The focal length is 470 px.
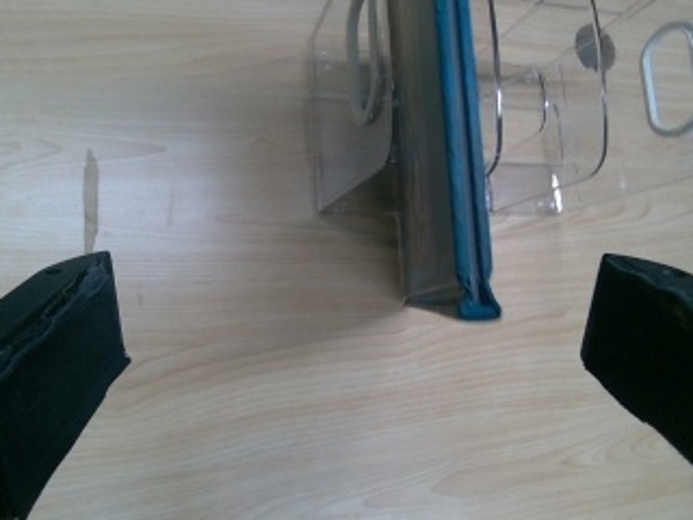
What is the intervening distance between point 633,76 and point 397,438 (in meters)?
0.35

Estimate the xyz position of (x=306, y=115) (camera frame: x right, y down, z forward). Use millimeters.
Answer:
(-33, -116, 379)

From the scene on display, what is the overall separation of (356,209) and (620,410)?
0.31 meters

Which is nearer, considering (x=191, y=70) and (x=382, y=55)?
(x=382, y=55)

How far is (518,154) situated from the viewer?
446 millimetres

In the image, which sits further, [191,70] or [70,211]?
[191,70]

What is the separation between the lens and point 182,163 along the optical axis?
34.1 centimetres

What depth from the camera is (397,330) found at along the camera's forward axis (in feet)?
1.27

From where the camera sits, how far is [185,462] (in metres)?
0.32

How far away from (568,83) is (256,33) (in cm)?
30.6

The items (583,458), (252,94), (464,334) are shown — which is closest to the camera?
(252,94)

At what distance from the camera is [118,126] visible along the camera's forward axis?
1.075ft

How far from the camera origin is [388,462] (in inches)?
14.66

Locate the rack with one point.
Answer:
(600, 107)

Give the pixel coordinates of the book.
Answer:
[451, 163]

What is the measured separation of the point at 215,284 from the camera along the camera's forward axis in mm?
340

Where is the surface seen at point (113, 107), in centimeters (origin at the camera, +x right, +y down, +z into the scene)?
(-17.0, -11.2, 32.8)

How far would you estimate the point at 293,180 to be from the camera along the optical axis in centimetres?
36.9

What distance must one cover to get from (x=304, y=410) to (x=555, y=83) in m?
0.39
